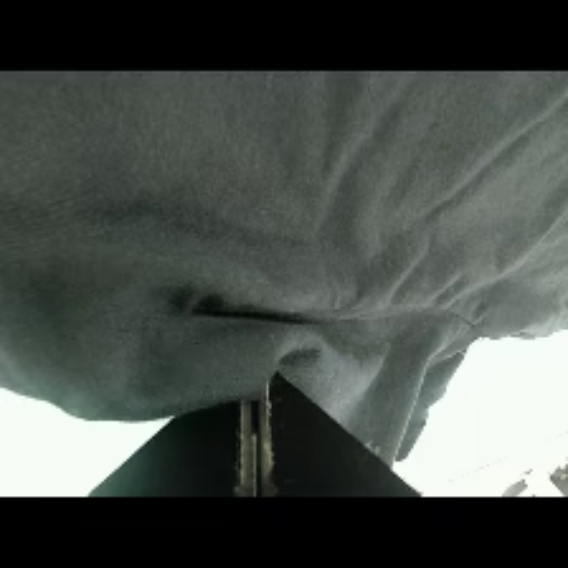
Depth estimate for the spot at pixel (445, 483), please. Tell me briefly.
Its depth is about 41.9 centimetres.
